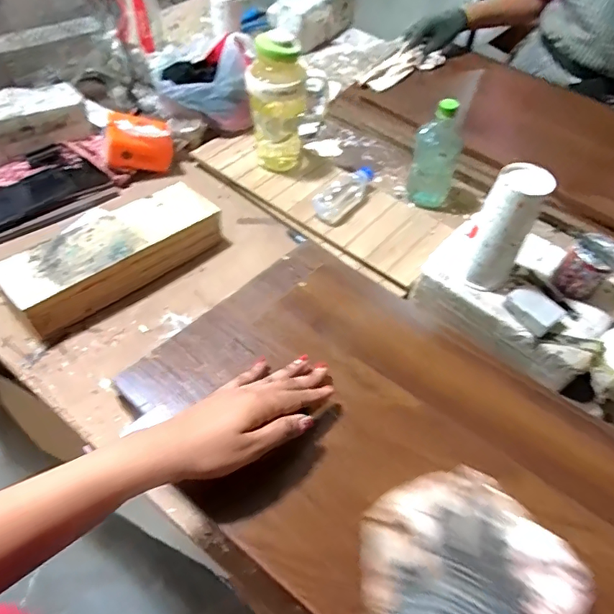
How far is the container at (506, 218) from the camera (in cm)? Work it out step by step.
Endpoints: (535, 165), (472, 286)
Physical span ≈ 18.4 cm
Span in the image = sqrt((535 - 472)^2 + (286 - 165)^2) = 136 px
Focal length ≈ 480 px
Distance from the camera = focal length * physical span / span in the image = 480 * 18.4 / 136 = 64.9 cm
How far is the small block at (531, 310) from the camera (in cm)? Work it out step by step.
Endpoints: (513, 290), (554, 327)
Physical span ≈ 7.7 cm
Span in the image = sqrt((554 - 513)^2 + (327 - 290)^2) = 55 px
Distance from the camera = focal length * physical span / span in the image = 480 * 7.7 / 55 = 67.2 cm
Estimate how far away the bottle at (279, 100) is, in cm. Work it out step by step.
Endpoints: (276, 28), (275, 172)
Physical span ≈ 26.1 cm
Span in the image = sqrt((276 - 275)^2 + (172 - 28)^2) = 144 px
Distance from the camera = focal length * physical span / span in the image = 480 * 26.1 / 144 = 87.0 cm
